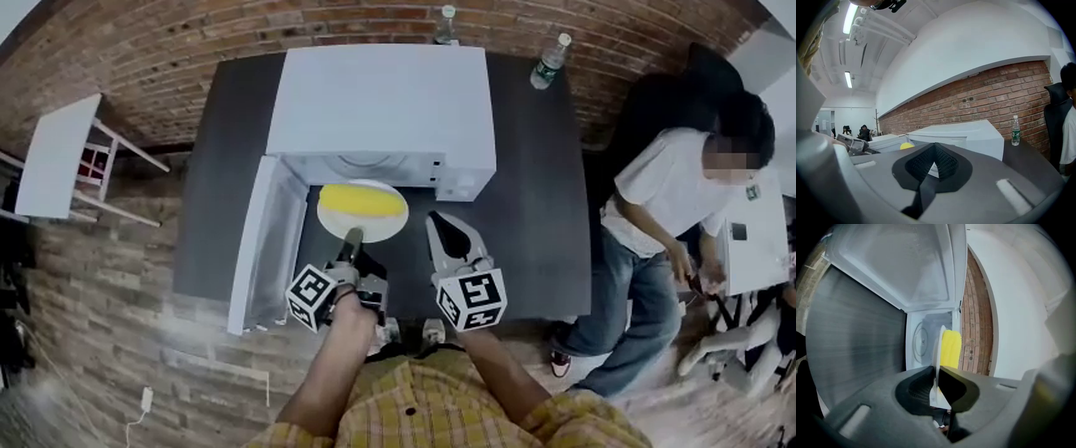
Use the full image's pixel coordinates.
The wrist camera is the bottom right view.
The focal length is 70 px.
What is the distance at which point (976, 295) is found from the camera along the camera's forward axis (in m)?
0.647

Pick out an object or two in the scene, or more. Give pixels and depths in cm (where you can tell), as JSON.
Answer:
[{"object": "corn", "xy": [951, 349], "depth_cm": 13.1}, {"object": "plate", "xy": [936, 350]}]

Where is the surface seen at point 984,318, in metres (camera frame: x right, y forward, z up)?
(0.535, 0.624, 0.186)

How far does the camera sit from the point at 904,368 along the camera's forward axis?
11.12 inches

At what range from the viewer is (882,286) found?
11.9cm

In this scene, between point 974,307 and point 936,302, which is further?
point 974,307

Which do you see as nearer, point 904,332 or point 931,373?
point 931,373

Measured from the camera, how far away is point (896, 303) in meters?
0.203

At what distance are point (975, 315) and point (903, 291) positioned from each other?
0.731 meters

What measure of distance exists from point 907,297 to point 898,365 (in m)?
0.270

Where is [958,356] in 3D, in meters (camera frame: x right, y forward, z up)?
(0.047, 0.134, -0.045)

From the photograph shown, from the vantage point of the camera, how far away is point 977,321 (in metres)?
0.644

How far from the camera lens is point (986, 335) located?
61.3 cm

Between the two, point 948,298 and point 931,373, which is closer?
point 931,373

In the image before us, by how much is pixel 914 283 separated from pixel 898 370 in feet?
1.064

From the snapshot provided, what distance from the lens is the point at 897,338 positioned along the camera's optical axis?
0.250 meters

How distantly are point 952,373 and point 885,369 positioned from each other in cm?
24.3

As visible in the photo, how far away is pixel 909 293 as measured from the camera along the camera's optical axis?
167 mm
